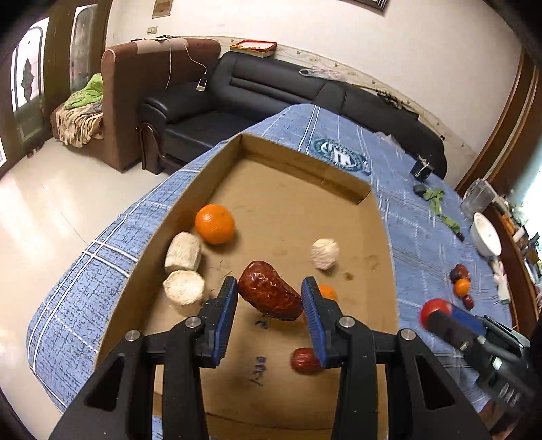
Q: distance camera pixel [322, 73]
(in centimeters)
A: 105.7 cm
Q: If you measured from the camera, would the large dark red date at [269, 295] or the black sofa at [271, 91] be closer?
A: The large dark red date
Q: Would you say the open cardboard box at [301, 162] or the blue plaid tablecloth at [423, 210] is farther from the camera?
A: The blue plaid tablecloth
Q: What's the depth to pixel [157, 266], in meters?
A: 0.139 m
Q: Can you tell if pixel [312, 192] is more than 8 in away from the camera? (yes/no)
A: Yes
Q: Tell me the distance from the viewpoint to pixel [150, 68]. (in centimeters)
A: 83.2 cm
